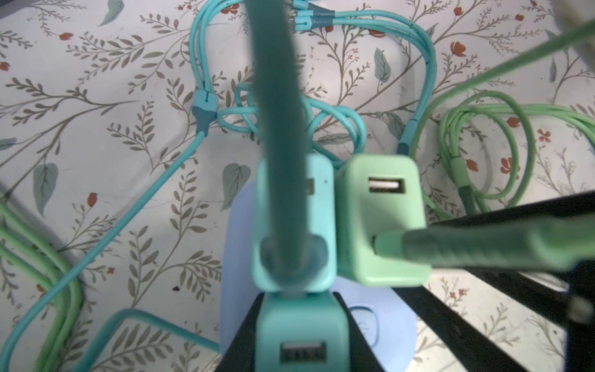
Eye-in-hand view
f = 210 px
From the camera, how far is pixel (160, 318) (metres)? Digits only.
0.121
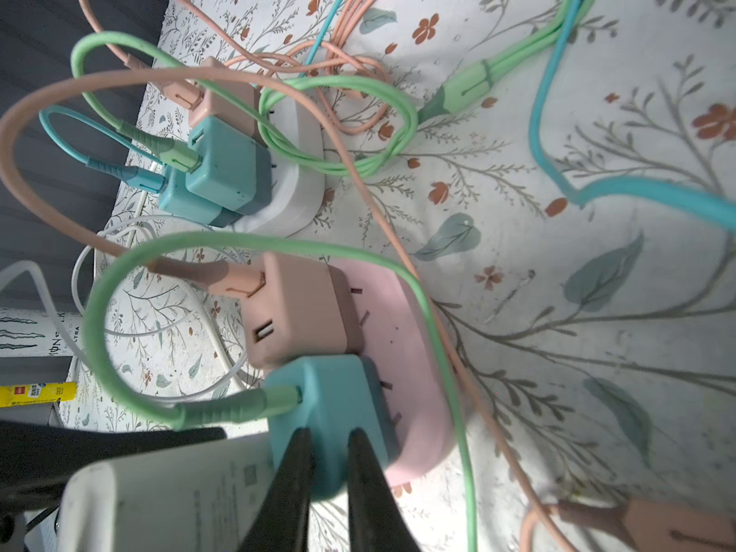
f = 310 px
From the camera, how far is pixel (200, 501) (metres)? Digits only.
0.078
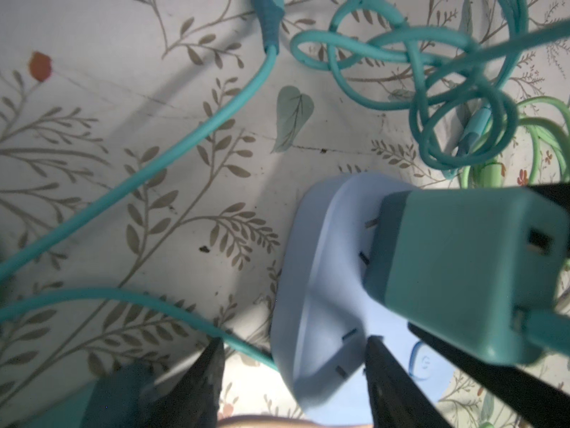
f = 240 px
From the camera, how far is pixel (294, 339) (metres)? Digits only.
0.088
